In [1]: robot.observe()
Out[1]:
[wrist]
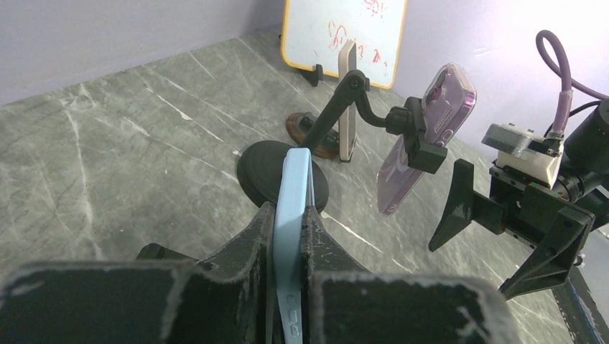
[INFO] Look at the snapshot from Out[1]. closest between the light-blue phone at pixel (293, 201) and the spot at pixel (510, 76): The light-blue phone at pixel (293, 201)
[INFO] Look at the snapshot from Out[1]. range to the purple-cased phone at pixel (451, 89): 250 mm
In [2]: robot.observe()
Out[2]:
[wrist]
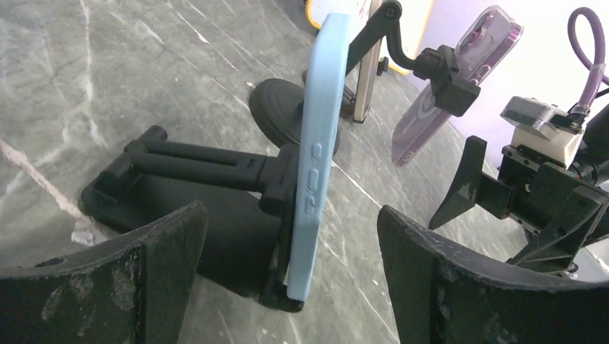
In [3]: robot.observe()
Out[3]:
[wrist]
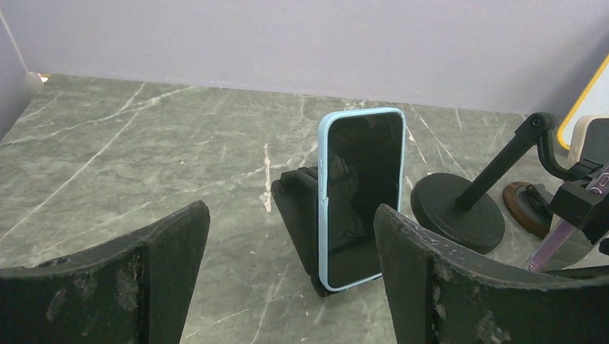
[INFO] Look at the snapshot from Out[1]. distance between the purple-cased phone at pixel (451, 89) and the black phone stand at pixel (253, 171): 201 mm
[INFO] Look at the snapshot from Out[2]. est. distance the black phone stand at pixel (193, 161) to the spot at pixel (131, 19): 203 mm
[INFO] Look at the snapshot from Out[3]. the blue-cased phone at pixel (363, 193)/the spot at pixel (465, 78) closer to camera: The blue-cased phone at pixel (363, 193)
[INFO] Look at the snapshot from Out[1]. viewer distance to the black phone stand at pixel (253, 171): 328 mm
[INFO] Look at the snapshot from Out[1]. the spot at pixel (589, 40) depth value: 708 mm
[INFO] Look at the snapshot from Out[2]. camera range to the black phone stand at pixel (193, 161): 166 mm
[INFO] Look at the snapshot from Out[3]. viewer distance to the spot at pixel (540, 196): 401 mm
